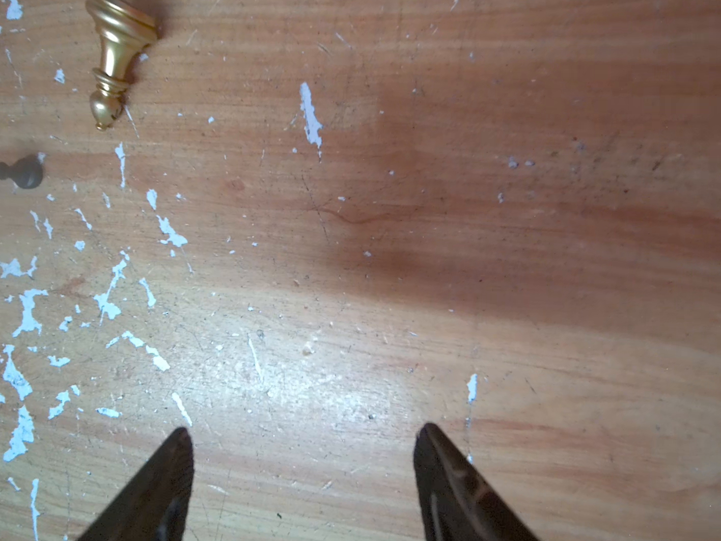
- Which is at a greater distance from the camera, the spot at column 206, row 475 or the spot at column 672, row 104?
- the spot at column 206, row 475
- For this image, determine the depth of the spot at column 676, row 319.
- 166 millimetres
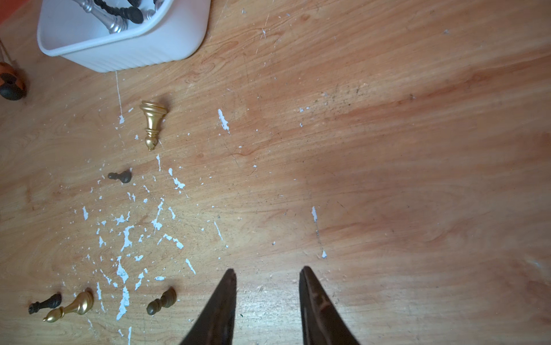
- Which is at a greater distance from the camera, the spot at column 266, row 144 or the spot at column 373, row 249?
- the spot at column 266, row 144
- For this image, determine the depth of the spot at column 247, row 142.
- 213 millimetres
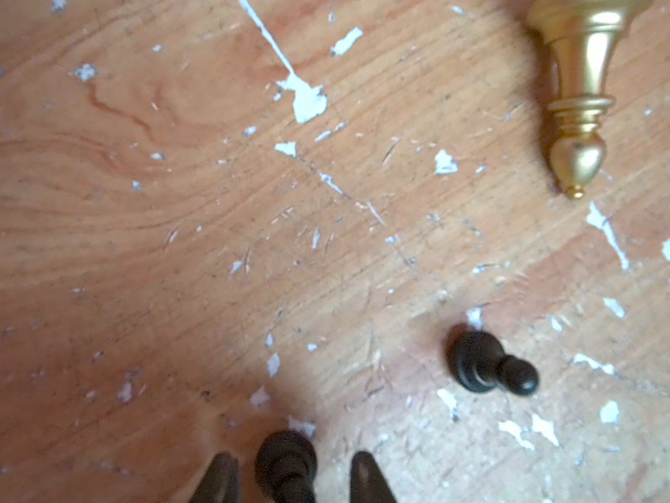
- Which is at a greater distance from the camera, the spot at column 223, row 248 or the spot at column 532, row 43?
- the spot at column 532, row 43
- For this image, determine the depth of the spot at column 393, row 218.
- 121 millimetres
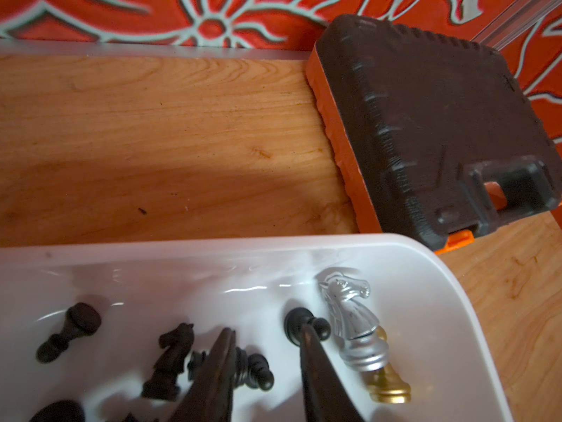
- Which is at a greater distance from the camera, the spot at column 461, row 273 or the spot at column 58, row 153?
- the spot at column 461, row 273
- For this image, determine the depth of the spot at column 111, row 164.
- 137 millimetres
